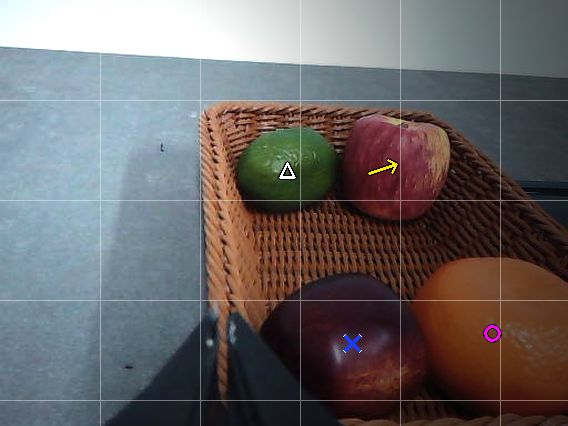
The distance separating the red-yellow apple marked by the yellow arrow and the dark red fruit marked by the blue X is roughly 17.0 centimetres.
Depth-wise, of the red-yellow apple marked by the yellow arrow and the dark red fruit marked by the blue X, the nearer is the dark red fruit.
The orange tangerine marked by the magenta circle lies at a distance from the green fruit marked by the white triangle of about 16.4 centimetres.
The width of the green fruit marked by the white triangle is 7.2 centimetres.
